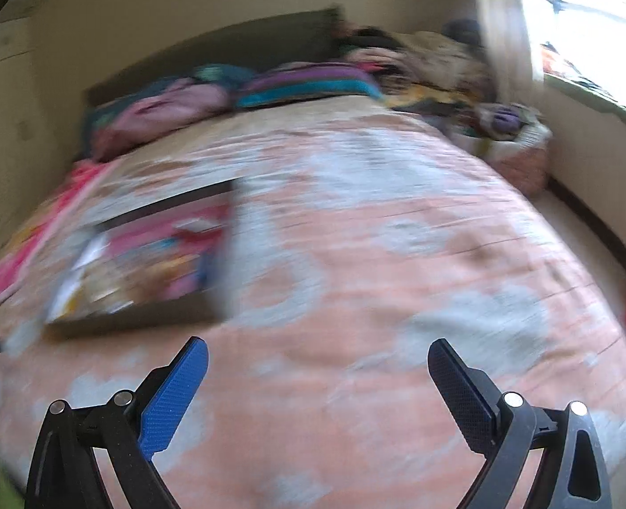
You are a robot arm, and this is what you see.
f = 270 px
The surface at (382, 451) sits 136 millimetres from the camera.
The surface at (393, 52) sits 1245 millimetres from the camera.
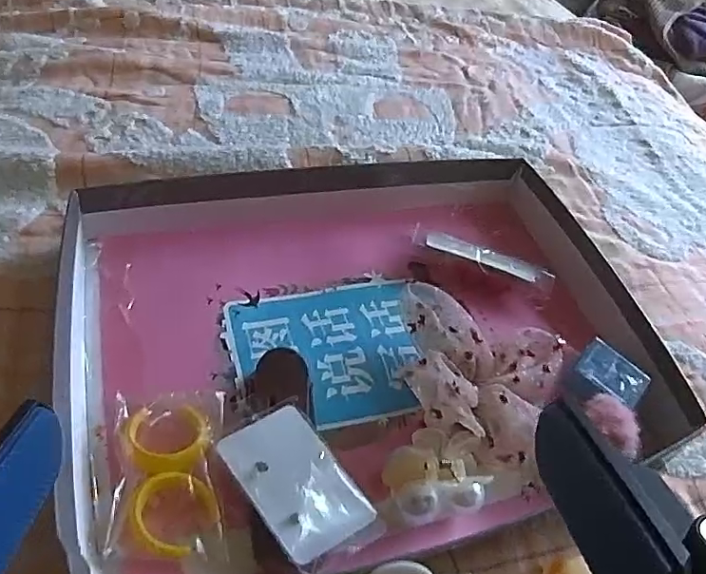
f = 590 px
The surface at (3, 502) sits 78 millimetres from the camera.
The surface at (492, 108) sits 524 millimetres from the camera.
